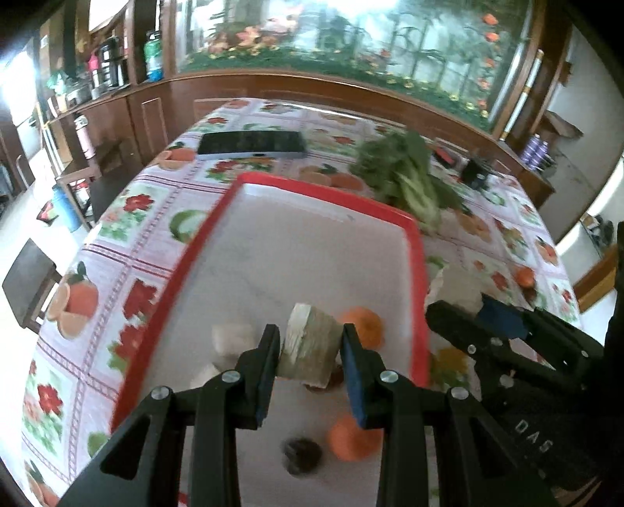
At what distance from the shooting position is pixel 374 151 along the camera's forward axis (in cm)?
33.0

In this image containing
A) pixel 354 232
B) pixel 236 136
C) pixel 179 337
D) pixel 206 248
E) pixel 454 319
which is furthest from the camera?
pixel 236 136

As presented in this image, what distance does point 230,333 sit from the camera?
15.2 cm

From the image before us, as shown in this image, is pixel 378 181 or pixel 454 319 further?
pixel 378 181

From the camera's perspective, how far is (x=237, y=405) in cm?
6.8

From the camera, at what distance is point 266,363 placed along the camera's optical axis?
87 mm

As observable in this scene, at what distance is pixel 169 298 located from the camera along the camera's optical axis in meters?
0.165

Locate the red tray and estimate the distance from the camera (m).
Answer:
(175, 273), 0.169 m

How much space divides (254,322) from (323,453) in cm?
11.5

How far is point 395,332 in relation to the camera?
0.195 meters

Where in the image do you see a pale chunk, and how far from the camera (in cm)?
(310, 345), 9.9 cm

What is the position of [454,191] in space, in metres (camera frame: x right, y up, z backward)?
(0.259, 0.137, -0.354)

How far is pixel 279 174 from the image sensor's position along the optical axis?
29.9 centimetres

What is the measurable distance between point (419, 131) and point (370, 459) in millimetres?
1324

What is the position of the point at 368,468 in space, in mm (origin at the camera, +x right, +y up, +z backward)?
(45, -149, -128)

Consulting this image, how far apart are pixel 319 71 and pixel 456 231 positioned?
1036mm

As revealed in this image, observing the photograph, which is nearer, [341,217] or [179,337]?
[179,337]

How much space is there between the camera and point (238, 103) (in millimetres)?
428

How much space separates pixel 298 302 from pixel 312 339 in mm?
100
